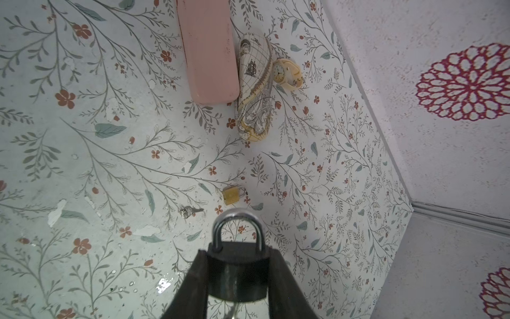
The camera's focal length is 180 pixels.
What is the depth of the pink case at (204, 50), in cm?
25.9
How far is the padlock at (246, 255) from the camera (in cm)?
8.4
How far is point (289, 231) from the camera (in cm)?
37.5
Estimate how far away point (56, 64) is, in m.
0.20
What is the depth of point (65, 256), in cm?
21.1
